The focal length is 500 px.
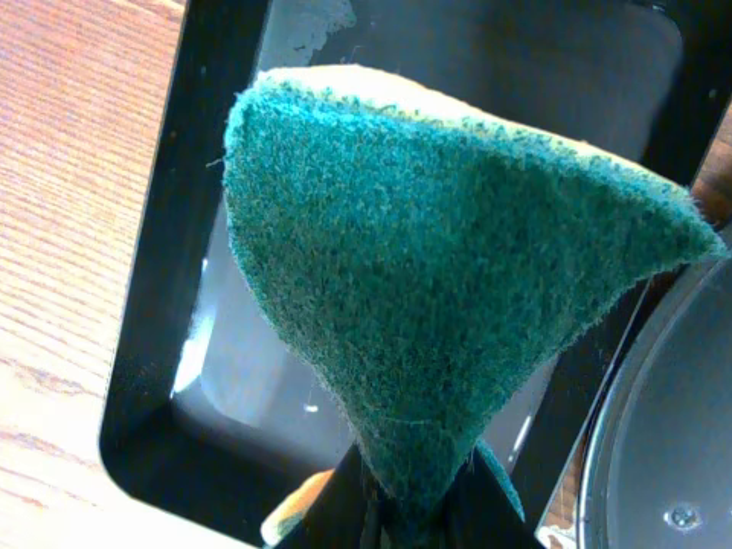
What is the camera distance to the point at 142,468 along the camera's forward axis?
9.43 inches

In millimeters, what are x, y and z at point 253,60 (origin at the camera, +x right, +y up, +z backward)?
(-49, 94, -223)

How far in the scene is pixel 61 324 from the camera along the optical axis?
0.897 ft

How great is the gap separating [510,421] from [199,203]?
17.2cm

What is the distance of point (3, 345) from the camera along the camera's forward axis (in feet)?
0.932

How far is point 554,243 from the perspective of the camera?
0.196ft

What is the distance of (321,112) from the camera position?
0.200 ft

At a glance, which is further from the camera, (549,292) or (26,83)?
(26,83)

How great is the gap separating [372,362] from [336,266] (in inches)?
0.54

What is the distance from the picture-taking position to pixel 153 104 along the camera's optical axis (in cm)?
24.0

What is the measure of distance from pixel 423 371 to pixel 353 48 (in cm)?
18.4

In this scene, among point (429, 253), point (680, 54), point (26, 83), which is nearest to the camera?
point (429, 253)

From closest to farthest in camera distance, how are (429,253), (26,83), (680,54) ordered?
1. (429,253)
2. (680,54)
3. (26,83)

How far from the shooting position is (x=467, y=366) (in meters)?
0.064

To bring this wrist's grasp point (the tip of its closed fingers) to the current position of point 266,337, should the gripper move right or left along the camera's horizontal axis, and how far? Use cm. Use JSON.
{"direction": "left", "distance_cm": 5.6}

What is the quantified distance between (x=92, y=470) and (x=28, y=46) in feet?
0.724

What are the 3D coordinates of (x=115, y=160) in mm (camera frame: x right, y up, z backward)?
(-120, 55, -249)

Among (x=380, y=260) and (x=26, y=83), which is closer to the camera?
(x=380, y=260)

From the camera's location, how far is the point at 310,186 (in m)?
0.062

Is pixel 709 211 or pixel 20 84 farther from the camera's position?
pixel 20 84

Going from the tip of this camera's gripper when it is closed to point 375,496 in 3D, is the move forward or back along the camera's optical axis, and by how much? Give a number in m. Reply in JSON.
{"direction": "back", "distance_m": 0.023}

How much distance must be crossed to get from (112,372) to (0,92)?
6.00 inches

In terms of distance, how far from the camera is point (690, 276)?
187mm

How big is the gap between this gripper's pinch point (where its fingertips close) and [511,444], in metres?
0.151

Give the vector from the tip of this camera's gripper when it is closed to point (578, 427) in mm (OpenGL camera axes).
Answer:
(73, -24, -86)

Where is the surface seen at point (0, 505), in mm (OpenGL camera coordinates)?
(-212, -135, -307)

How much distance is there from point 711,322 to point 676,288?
2.6cm
